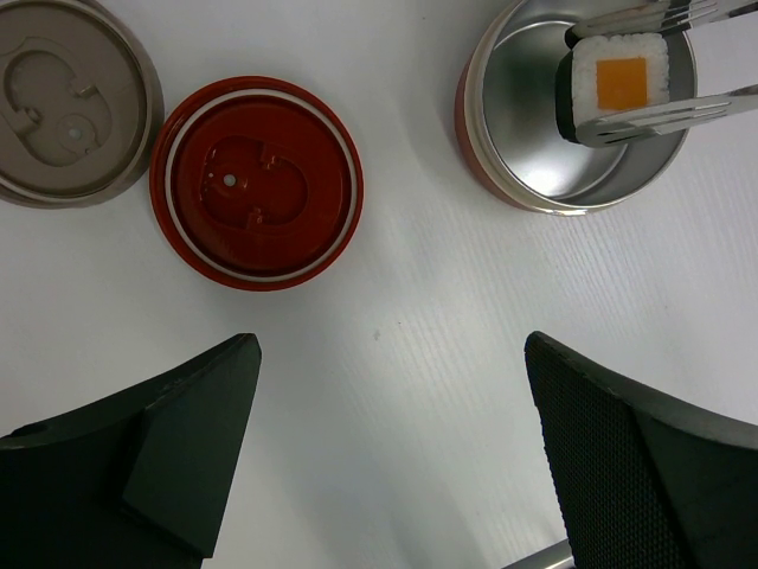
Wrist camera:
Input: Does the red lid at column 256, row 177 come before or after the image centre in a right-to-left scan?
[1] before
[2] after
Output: 2
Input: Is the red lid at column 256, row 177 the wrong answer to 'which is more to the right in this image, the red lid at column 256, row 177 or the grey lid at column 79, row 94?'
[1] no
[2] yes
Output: 1
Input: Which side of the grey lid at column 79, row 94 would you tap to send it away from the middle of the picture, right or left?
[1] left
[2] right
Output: 2
